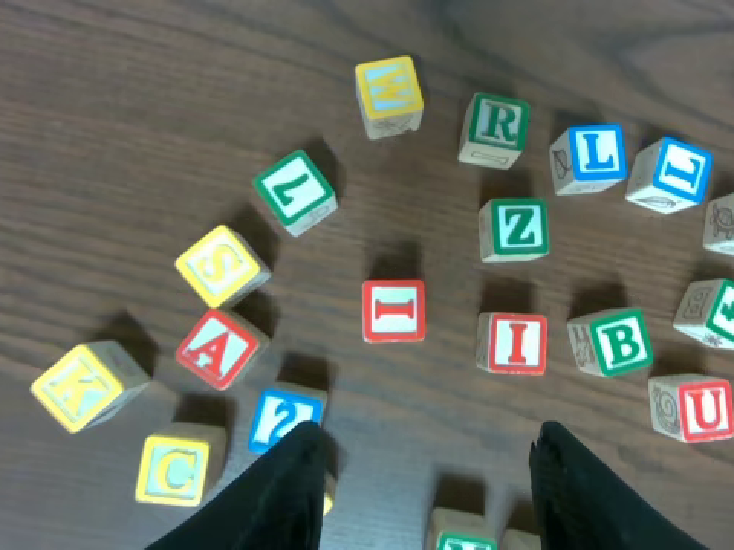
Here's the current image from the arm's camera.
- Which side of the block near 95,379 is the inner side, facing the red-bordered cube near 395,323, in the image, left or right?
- right
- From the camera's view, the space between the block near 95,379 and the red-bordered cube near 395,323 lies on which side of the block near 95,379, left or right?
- right
